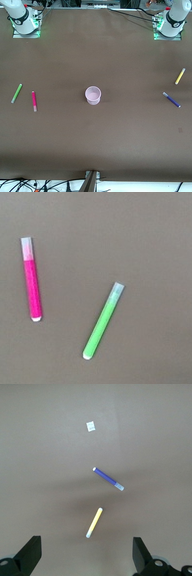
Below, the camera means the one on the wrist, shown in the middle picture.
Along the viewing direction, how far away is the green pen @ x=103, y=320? Estimated at 60.4 centimetres.
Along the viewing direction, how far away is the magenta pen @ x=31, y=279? Estimated at 59.6 centimetres.
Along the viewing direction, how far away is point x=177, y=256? Estimated at 59.9 centimetres.
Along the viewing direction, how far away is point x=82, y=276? Estimated at 60.5 centimetres.
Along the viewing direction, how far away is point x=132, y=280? Estimated at 60.5 centimetres.
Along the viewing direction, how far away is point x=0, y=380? Estimated at 63.2 centimetres.
